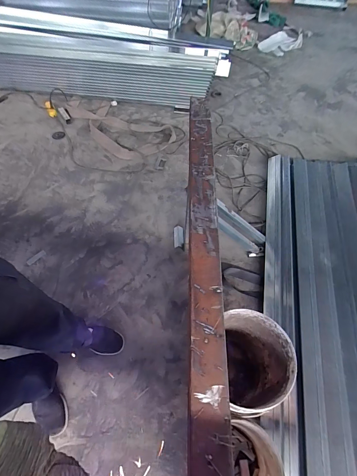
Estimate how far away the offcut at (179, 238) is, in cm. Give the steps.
Opposite edges: (178, 225), (179, 247)
True size ≈ 12.2 cm
Size in the image = √((179 - 178)² + (247 - 225)²) = 22 px
Focal length ≈ 270 px
Distance = focal length · true size / size in the image = 270 · 12.2 / 22 = 149.7 cm
